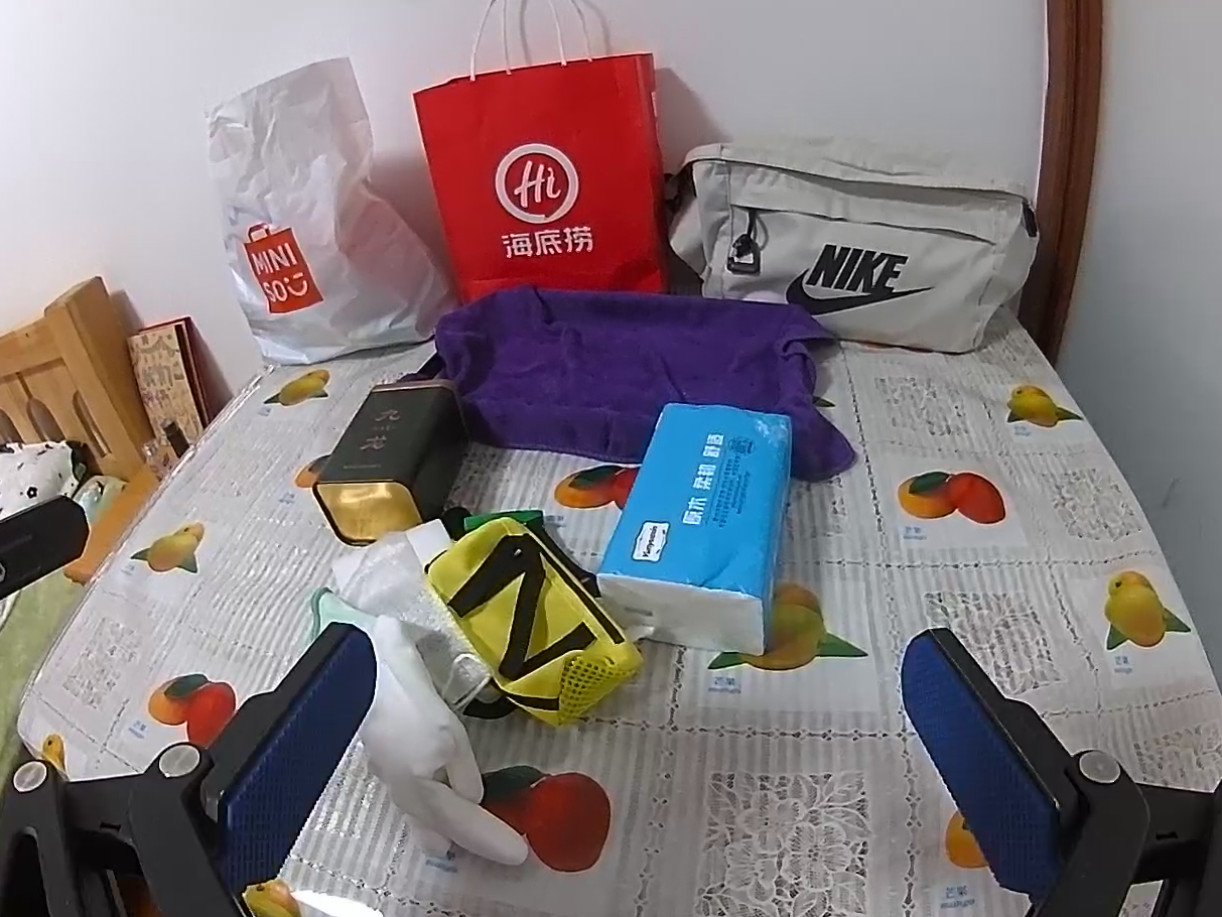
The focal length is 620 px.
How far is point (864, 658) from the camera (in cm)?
32.0
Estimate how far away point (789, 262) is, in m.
0.556
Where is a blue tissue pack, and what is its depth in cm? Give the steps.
Location: (690, 559)
Opposite edges: (622, 513), (779, 537)
Size in pixels = sqrt((779 - 622)^2 + (537 - 513)^2) = 159 px
Real size: about 8.8 cm
Depth = focal length * real size / size in pixels = 620 * 8.8 / 159 = 34.3 cm
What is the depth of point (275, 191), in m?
0.503
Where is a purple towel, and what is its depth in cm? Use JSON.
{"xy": [551, 369], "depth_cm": 58.1}
